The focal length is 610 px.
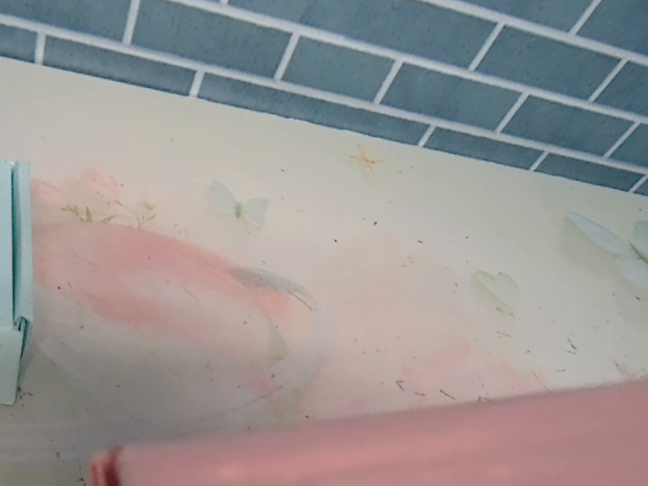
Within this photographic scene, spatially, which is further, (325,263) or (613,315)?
(613,315)

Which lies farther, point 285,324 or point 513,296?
point 513,296

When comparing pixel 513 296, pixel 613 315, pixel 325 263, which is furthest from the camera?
pixel 613 315

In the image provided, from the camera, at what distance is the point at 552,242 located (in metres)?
0.577

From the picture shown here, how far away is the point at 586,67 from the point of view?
0.641 m

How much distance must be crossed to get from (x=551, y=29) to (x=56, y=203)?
1.407 feet

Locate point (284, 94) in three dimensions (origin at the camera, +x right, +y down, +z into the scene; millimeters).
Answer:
(-41, -110, 560)

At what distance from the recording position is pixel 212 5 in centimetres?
49.5

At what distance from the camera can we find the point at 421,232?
1.644 ft

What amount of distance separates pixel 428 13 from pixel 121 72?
23.8 centimetres

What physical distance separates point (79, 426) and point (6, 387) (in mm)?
37

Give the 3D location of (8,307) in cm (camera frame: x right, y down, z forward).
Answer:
(-12.8, 2.2, 22.8)

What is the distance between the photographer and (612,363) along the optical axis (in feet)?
1.606

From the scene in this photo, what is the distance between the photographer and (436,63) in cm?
59.1

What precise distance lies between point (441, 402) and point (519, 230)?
223 millimetres

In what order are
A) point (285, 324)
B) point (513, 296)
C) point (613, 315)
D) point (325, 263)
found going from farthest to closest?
point (613, 315), point (513, 296), point (325, 263), point (285, 324)

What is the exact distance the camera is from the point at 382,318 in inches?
16.13

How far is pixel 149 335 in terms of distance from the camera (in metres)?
0.310

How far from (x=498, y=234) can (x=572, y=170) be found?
0.210 metres

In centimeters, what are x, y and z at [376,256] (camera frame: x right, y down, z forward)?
(3.0, 1.3, 45.3)

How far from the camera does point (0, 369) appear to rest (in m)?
0.229

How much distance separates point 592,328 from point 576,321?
0.013 meters
